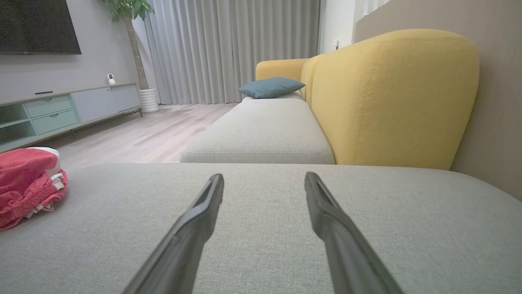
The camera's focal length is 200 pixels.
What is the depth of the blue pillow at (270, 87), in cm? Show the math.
True size: about 52.9 cm
Edge pixels: (243, 93), (301, 82)
Apparent size = sqrt((301 - 243)^2 + (93 - 82)^2) = 59 px
Depth = focal length * true size / apparent size = 200 * 52.9 / 59 = 179.3 cm
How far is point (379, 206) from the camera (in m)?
0.325
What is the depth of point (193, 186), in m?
0.408
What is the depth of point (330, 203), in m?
0.086
